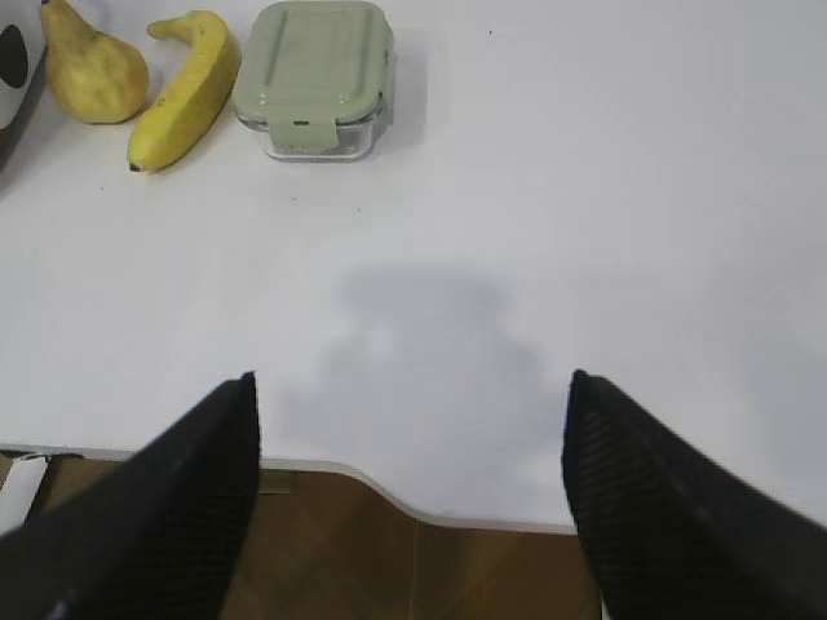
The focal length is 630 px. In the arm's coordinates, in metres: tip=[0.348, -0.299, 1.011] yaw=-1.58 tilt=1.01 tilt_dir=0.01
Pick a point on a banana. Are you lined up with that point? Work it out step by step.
Banana: at (185, 110)
Going straight down, the gripper lands at: (412, 594)
Gap right in the picture: about -0.162 m
Gap up in the picture: about 0.321 m
Picture right, in the arm's axes = (cos(yaw), sin(yaw)) = (cos(-1.58), sin(-1.58)) = (-0.009, -1.000)
Picture up, in the arm's axes = (-sin(yaw), cos(yaw)) = (1.000, -0.009)
Move = gap right * picture right + gap up * picture up = -0.162 * (-0.009, -1.000) + 0.321 * (1.000, -0.009) = (0.322, 0.159) m
Goal = tip + move = (0.348, -0.299) + (0.322, 0.159) = (0.670, -0.140) m
Distance to move = sqrt(0.322^2 + 0.159^2) = 0.359 m
Lined up (within 0.02 m)? 0.359 >= 0.02, so no
